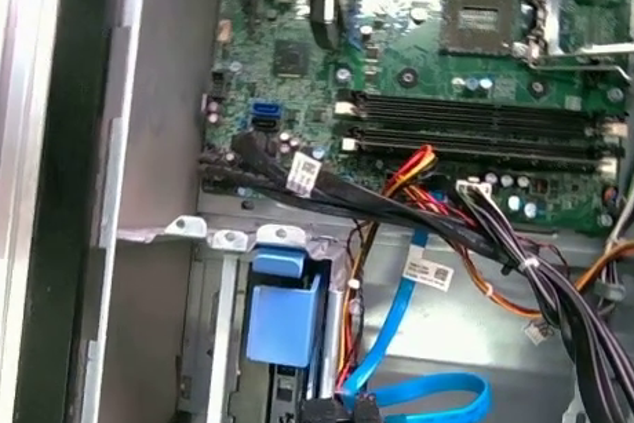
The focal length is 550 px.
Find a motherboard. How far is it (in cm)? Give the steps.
Position in the image: (382, 17)
Endpoints: (221, 6), (584, 45)
Apparent size = √((584 − 221)² + (45 − 6)²) = 365 px
Physical size ≈ 21.7 cm
Distance = focal length × physical size ÷ apparent size = 550 × 21.7 ÷ 365 = 32.7 cm
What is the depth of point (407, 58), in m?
0.326
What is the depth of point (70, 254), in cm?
18.1
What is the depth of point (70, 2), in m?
0.183
